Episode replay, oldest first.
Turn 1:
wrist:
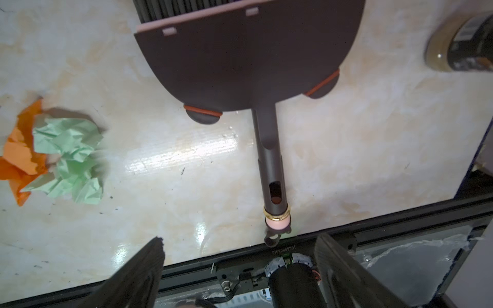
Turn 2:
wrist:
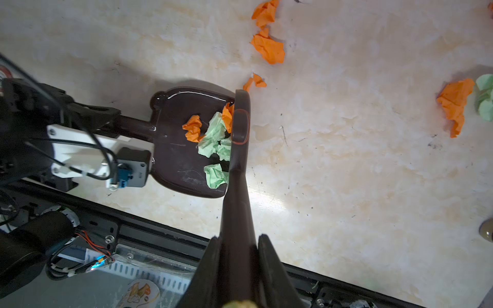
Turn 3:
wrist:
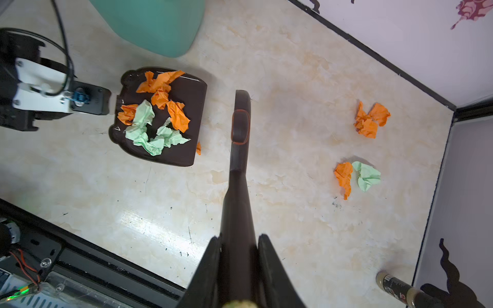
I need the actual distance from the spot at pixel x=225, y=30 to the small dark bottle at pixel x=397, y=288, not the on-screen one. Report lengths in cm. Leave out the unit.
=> 68.4
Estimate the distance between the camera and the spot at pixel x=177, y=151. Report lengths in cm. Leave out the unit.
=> 34.0
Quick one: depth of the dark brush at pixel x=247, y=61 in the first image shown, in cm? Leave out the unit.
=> 10.8
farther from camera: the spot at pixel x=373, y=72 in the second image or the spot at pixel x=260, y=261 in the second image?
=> spot at pixel x=373, y=72 in the second image
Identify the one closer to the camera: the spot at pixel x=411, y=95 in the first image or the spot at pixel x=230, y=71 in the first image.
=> spot at pixel x=230, y=71 in the first image
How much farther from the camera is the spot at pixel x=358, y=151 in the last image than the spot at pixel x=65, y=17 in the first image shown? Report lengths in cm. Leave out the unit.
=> 33.9
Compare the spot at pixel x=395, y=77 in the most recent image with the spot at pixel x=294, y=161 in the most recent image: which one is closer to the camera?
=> spot at pixel x=294, y=161 in the most recent image
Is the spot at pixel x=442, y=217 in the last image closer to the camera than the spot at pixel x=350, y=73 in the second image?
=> No.
